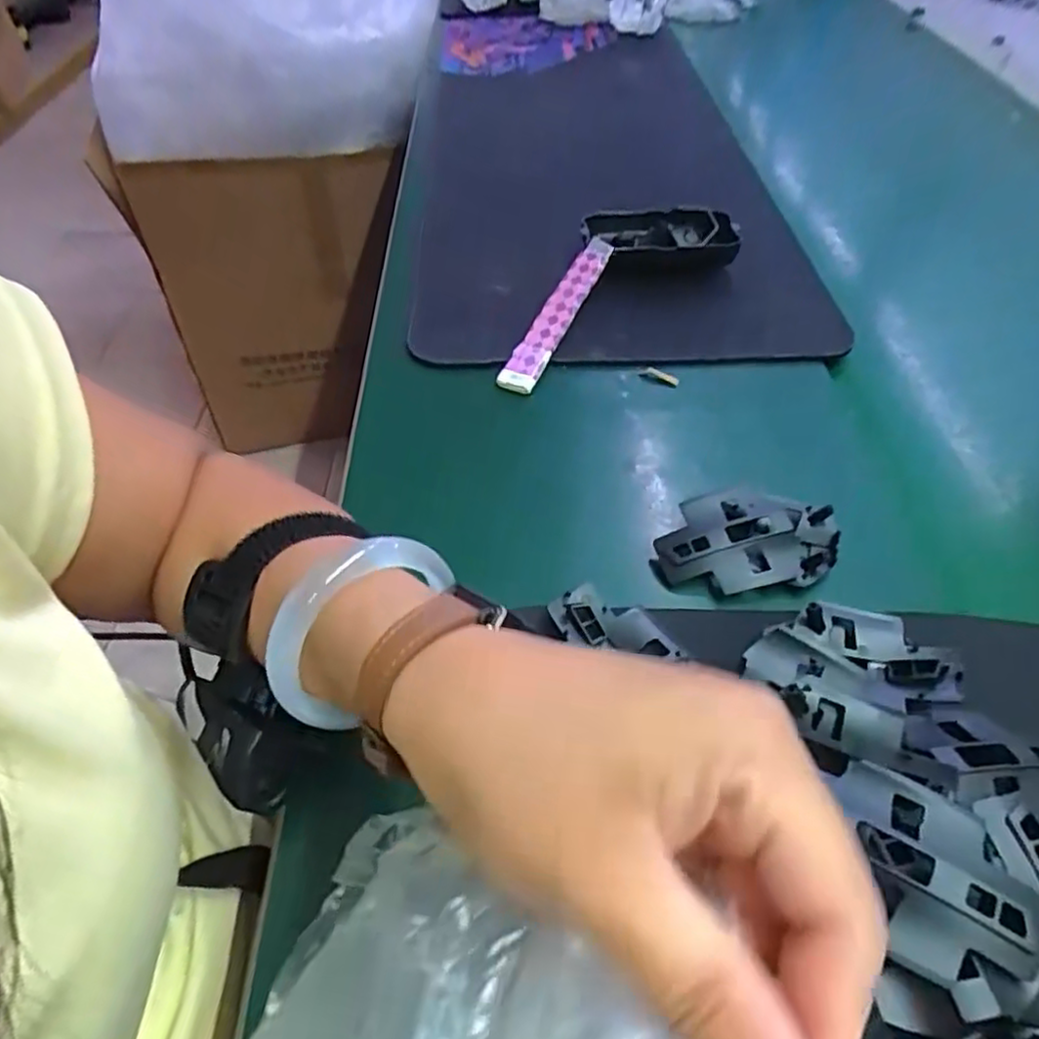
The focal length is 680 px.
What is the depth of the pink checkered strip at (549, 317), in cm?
43.7
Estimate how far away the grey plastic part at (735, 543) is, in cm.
33.3
